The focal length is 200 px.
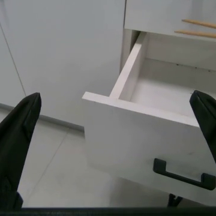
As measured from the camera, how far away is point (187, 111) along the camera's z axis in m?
0.53

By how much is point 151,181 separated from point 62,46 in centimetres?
43.4

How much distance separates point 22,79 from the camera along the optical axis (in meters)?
0.71

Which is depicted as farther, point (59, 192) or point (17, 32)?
point (59, 192)

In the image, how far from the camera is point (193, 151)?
1.014ft

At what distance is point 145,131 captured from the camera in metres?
0.31

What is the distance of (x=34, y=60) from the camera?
24.96 inches

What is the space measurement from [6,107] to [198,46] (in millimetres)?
867

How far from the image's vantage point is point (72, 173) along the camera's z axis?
2.448 ft

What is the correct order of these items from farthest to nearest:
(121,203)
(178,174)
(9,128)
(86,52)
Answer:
(121,203), (86,52), (178,174), (9,128)

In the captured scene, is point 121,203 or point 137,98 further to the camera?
point 121,203

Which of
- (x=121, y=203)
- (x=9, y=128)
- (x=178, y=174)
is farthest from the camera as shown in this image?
(x=121, y=203)

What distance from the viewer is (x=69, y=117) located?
2.508ft

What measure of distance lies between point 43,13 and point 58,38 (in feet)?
0.24

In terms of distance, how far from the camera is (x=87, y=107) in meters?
0.32

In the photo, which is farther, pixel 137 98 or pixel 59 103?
pixel 59 103

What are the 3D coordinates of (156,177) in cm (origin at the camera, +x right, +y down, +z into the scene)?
(9.8, 14.0, 38.8)

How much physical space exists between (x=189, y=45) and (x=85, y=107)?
0.47 metres

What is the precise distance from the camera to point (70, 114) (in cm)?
75.2

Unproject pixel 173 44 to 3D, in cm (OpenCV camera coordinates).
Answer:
(21.0, -20.4, 63.5)

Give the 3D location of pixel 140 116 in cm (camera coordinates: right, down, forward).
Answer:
(4.9, 1.4, 29.5)

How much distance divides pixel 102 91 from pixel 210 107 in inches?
20.76

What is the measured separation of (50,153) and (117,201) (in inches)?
13.06
